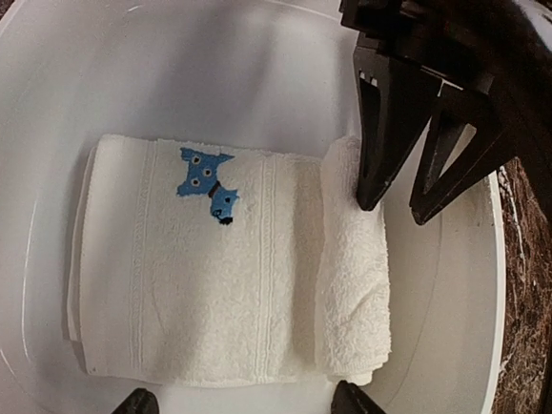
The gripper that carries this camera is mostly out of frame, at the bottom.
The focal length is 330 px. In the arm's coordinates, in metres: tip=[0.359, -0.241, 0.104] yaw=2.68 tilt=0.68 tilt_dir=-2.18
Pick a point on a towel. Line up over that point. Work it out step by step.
Towel: pixel (229, 266)
Going straight down, the gripper lands at: (227, 364)
Offset right in the picture ≈ 0.001 m
Offset up in the picture ≈ 0.055 m
Picture right, in the arm's axes = (cos(yaw), sin(yaw)) = (cos(2.68), sin(2.68)) = (-0.895, 0.445)
Picture up, in the arm's axes = (-sin(yaw), cos(yaw)) = (-0.445, -0.895)
Move = offset right × picture right + offset up × picture up = 0.001 × (-0.895, 0.445) + 0.055 × (-0.445, -0.895) = (-0.025, -0.049) m
Goal = tip + move = (0.359, -0.241) + (-0.025, -0.049) = (0.334, -0.290) m
Distance to move = √((-0.025)² + (-0.049)²) = 0.055 m
Lined up before the move (within 0.02 m)? 0.055 ≥ 0.02, so no
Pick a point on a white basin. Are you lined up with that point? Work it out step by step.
White basin: pixel (252, 73)
Going straight down, the gripper lands at: (227, 364)
Offset right in the picture ≈ 0.018 m
Offset up in the picture ≈ 0.198 m
Picture right, in the arm's axes = (cos(yaw), sin(yaw)) = (cos(2.68), sin(2.68)) = (-0.895, 0.445)
Picture up, in the arm's axes = (-sin(yaw), cos(yaw)) = (-0.445, -0.895)
Move = offset right × picture right + offset up × picture up = 0.018 × (-0.895, 0.445) + 0.198 × (-0.445, -0.895) = (-0.104, -0.169) m
Goal = tip + move = (0.359, -0.241) + (-0.104, -0.169) = (0.255, -0.410) m
Distance to move = √((-0.104)² + (-0.169)²) = 0.198 m
Lined up (within 0.02 m)? 0.198 ≥ 0.02, so no
